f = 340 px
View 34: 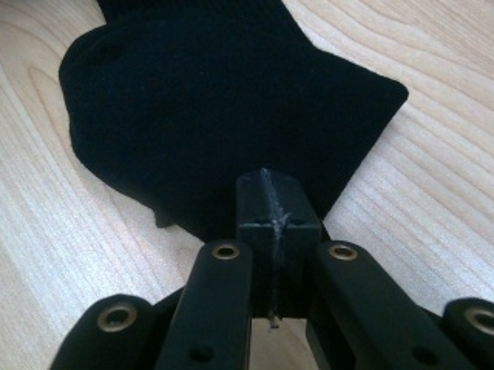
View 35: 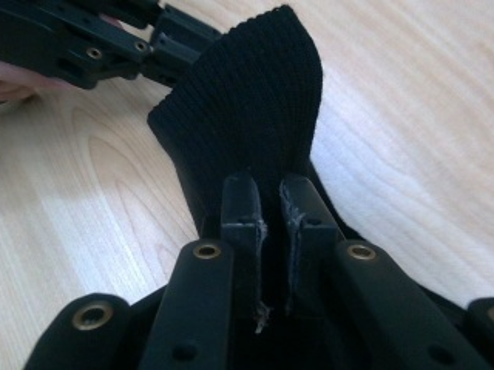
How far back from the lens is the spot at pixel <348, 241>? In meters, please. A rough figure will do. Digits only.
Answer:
0.08
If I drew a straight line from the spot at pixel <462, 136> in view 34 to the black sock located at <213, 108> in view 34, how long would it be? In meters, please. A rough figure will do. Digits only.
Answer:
0.09
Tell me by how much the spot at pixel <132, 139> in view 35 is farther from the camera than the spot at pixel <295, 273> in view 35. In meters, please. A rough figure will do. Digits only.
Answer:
0.13
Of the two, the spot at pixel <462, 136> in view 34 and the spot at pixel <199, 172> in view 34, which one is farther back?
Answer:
spot at pixel <462, 136> in view 34
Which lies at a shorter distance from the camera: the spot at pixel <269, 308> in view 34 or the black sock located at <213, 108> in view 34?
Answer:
spot at pixel <269, 308> in view 34
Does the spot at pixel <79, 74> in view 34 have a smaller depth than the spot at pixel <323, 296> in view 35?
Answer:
No
